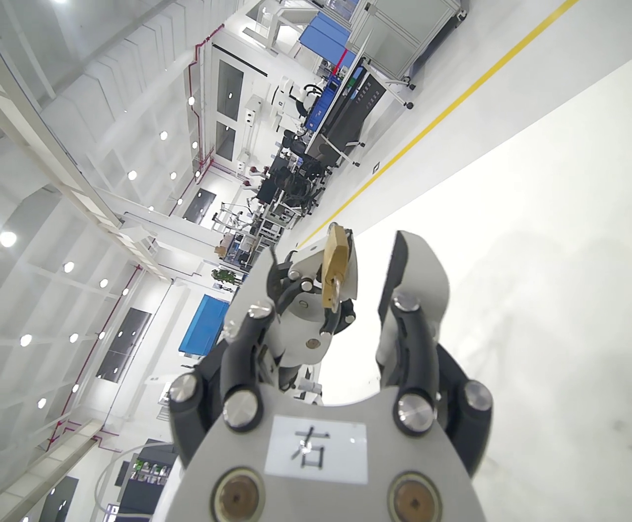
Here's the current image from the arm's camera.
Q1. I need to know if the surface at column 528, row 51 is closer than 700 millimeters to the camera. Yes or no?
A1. No

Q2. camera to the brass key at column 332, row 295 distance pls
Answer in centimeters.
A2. 17.2 centimeters from the camera.

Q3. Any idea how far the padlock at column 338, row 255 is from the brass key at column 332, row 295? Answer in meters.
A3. Roughly 0.030 meters.

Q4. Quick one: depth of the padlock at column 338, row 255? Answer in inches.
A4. Roughly 6.6 inches.

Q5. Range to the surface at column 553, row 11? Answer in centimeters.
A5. About 120.3 centimeters from the camera.

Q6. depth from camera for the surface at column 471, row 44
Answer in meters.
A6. Roughly 1.946 meters from the viewpoint.

